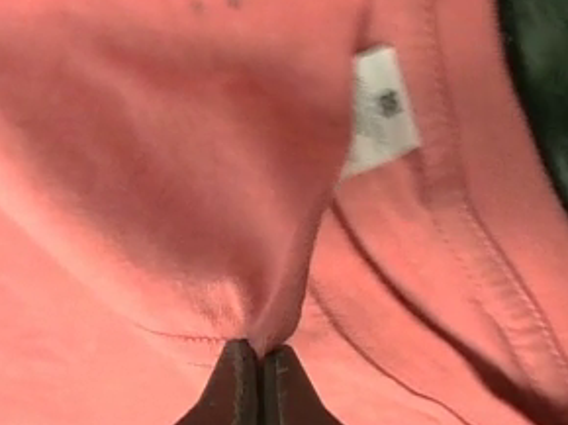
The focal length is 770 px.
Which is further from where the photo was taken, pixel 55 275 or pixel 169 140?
pixel 55 275

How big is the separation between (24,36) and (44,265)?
94 mm

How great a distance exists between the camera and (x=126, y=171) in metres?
0.211

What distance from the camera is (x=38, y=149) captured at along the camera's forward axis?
0.223 m

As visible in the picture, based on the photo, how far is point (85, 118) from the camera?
22.1cm

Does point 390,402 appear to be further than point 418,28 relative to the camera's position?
Yes

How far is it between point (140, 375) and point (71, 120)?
0.110 m

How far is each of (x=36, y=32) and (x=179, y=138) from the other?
6.3cm

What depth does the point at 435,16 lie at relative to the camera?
6.97 inches

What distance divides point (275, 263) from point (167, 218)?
3.6cm

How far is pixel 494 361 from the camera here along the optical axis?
200 mm

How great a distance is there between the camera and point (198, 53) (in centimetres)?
21.0

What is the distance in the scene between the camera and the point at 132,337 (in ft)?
0.924

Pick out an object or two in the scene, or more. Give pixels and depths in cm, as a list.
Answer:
- collar [476,234]: 19.0 cm
- small white label [377,108]: 19.2 cm

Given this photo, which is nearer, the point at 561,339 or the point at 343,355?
the point at 561,339

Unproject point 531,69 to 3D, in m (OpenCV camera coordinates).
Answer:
(0.055, -0.032, 0.173)

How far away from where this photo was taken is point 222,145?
201mm

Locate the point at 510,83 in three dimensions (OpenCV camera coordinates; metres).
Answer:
(0.051, -0.029, 0.176)
